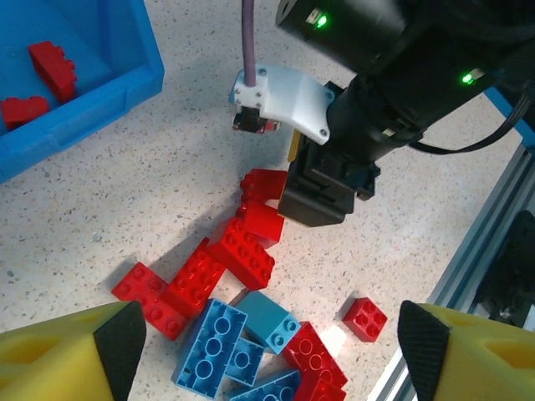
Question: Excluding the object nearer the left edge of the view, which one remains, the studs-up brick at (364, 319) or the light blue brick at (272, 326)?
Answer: the studs-up brick

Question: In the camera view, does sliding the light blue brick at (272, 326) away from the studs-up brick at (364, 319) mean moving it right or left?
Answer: left

